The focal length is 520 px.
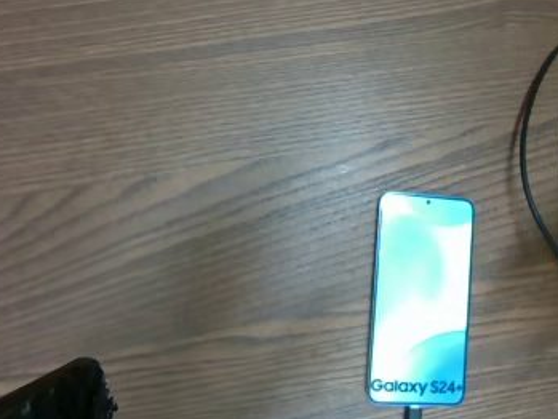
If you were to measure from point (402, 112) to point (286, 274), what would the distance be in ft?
0.51

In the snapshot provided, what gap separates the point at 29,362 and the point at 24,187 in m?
0.12

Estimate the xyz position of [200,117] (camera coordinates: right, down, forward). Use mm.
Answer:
(-56, -69, 400)

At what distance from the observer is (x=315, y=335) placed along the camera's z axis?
0.39m

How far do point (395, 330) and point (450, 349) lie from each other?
4.5cm

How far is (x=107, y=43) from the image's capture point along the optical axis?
404 mm

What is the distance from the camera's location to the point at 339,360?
388mm

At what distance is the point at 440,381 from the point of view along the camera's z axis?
0.38m

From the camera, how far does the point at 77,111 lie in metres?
0.40

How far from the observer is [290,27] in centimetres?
40.5

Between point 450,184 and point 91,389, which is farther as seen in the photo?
point 450,184

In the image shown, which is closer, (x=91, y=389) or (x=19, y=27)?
(x=91, y=389)

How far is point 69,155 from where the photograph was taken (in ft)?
1.31

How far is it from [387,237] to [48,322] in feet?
0.81

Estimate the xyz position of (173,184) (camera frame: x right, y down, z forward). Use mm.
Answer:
(-75, -18, 397)

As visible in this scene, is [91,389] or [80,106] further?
[80,106]

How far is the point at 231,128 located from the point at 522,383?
0.988 feet

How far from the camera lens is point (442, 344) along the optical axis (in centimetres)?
38.0

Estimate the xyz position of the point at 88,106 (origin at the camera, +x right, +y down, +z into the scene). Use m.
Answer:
(-0.135, -0.075, 0.401)

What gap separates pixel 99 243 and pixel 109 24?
161mm

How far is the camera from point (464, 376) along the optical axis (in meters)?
0.38
